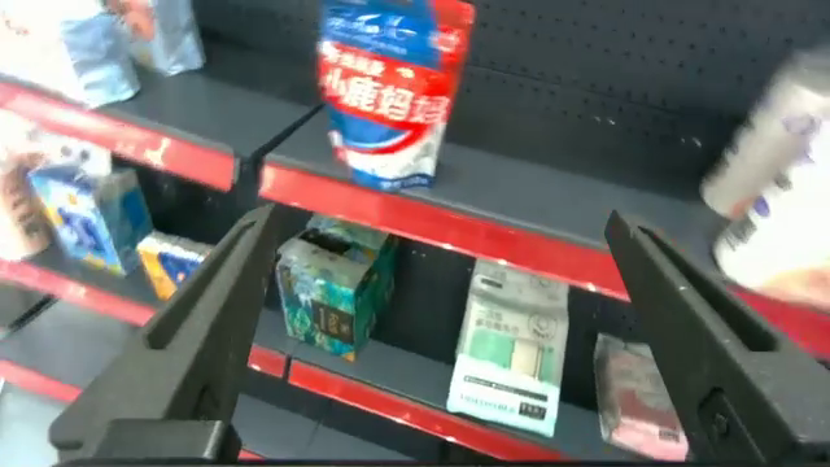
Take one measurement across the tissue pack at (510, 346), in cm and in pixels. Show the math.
True span ≈ 16.8 cm
Edge pixels: (461, 336), (564, 358)
Apparent span = √((564 − 461)² + (358 − 336)²) = 105 px
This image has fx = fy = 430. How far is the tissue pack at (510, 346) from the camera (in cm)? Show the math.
Depth = focal length × true span / apparent span = 430 × 16.8 / 105 = 68.8 cm
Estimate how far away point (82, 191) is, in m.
0.68
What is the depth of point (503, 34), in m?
0.61
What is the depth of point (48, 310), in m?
1.08
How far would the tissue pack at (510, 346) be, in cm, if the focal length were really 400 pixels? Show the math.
Depth = focal length × true span / apparent span = 400 × 16.8 / 105 = 64.0 cm
